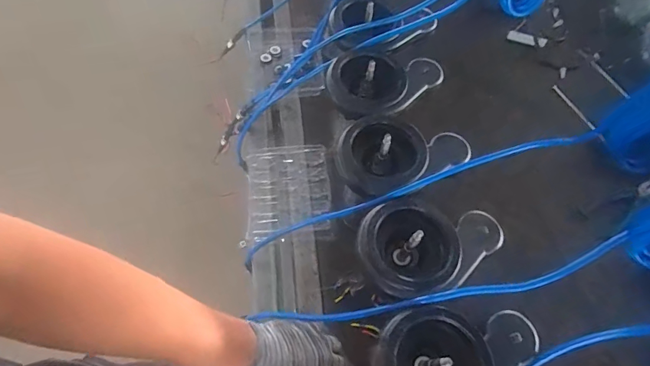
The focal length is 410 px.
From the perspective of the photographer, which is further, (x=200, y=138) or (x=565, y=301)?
(x=200, y=138)

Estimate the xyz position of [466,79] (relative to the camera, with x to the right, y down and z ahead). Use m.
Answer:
(0.300, -0.219, 0.861)

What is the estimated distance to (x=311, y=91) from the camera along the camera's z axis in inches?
30.81

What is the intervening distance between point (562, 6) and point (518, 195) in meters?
0.571

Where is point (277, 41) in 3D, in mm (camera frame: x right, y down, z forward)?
(-100, -298, 857)

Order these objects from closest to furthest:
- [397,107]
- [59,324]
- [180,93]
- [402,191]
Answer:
[59,324], [402,191], [397,107], [180,93]

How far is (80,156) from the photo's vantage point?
2.101 m

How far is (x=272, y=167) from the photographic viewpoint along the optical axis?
0.689 meters

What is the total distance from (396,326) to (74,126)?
7.150ft

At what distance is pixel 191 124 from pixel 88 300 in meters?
2.049

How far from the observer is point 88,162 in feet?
6.998

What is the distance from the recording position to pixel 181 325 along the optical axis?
0.399 meters

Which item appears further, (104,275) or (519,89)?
(519,89)

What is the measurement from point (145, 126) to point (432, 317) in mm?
2124

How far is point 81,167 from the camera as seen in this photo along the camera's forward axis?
2.141 meters

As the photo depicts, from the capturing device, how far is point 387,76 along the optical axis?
59.6cm

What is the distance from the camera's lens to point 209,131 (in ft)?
7.337

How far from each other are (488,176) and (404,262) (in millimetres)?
289

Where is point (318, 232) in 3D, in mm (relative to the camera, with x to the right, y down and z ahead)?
(-10, 78, 642)

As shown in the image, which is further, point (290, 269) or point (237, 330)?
point (290, 269)

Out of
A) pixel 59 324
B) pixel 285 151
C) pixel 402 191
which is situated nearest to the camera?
pixel 59 324

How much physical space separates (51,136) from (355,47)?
6.664 ft

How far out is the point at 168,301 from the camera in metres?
0.396
